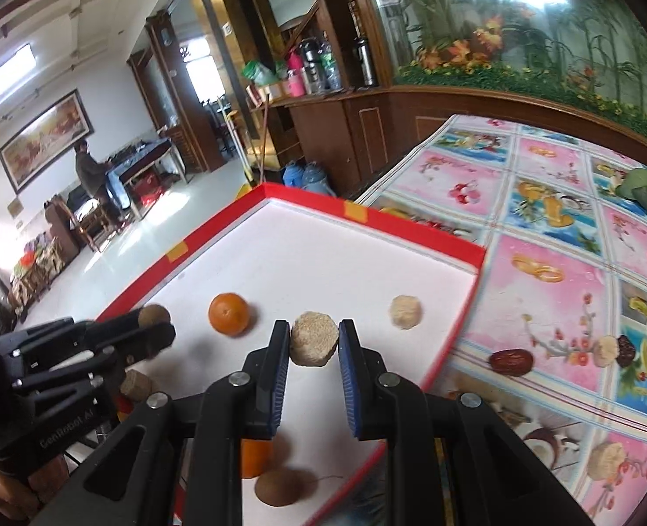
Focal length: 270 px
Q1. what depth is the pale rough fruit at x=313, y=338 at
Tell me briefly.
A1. The pale rough fruit at x=313, y=338 sits about 4.7 inches away.

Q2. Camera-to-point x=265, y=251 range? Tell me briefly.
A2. Estimated at 10.4 inches.

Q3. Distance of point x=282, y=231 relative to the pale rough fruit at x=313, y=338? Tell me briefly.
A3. About 7.0 inches.

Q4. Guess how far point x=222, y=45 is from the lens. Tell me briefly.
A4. The camera is 57.0 inches from point x=222, y=45.

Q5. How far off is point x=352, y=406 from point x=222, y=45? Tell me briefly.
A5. Best guess: 90.8 inches.

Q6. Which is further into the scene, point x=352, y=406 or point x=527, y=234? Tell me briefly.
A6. Point x=527, y=234 sits farther back.

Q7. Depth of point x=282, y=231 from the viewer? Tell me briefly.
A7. 11.0 inches or so.

